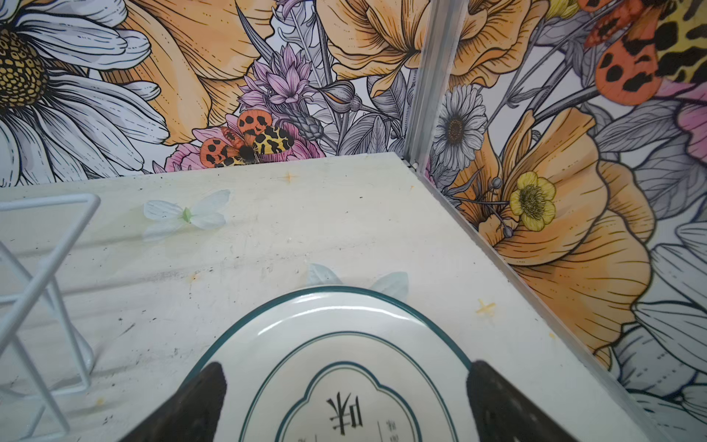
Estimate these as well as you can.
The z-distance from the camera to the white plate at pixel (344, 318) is 18 cm.
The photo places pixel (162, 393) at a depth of 17 cm.
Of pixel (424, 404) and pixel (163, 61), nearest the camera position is pixel (424, 404).
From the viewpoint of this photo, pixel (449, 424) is 14 cm away.
